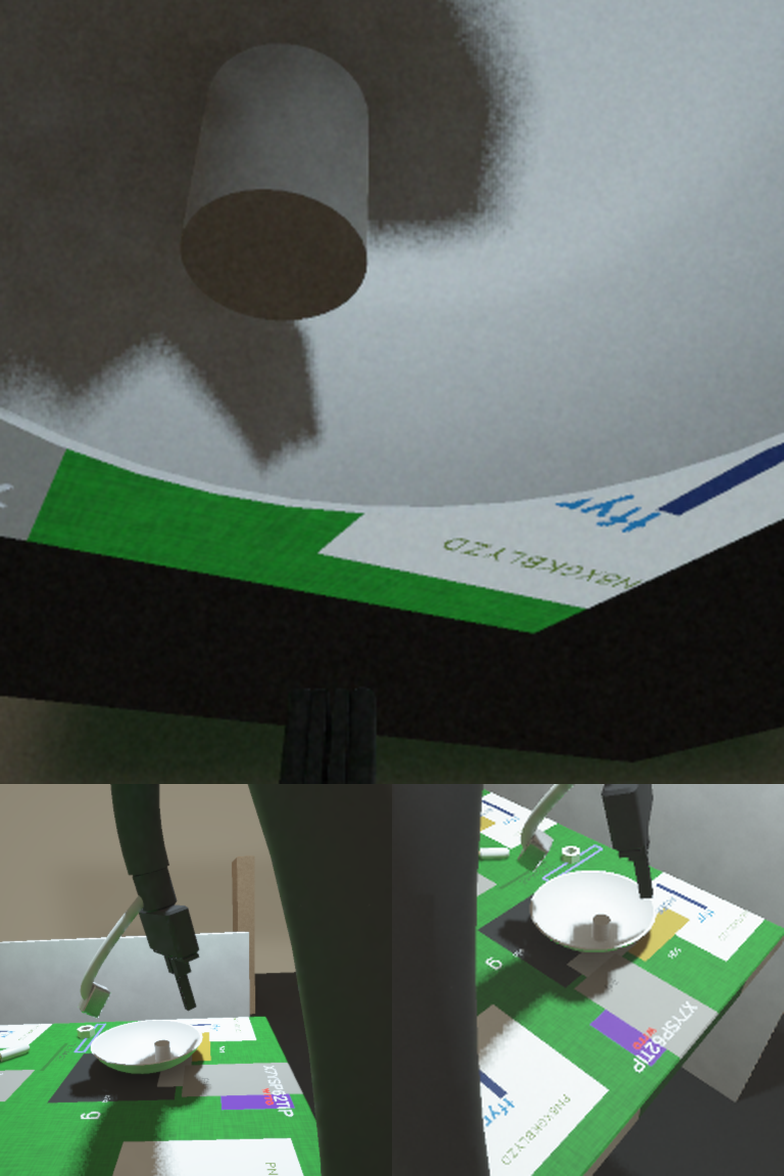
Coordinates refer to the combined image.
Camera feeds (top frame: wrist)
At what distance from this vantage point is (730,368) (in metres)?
0.130

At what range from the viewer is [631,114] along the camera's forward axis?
11.3 centimetres

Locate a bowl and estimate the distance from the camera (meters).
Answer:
[531,201], 0.125 meters

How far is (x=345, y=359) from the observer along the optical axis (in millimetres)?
143

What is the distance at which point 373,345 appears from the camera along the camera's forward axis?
142 mm

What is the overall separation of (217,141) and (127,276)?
0.037 m

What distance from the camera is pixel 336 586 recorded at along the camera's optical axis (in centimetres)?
26.8

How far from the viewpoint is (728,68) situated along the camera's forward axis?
10.7 centimetres

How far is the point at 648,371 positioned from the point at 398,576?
0.146m

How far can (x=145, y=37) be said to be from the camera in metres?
0.103

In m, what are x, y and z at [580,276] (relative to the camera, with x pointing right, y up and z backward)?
(0.031, 0.019, -0.134)

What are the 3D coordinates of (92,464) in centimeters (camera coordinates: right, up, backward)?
(-7.4, -1.8, -19.9)

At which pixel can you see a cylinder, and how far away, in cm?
[279,185], 8.9 cm

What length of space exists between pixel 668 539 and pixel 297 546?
0.364 ft

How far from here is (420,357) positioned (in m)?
0.144
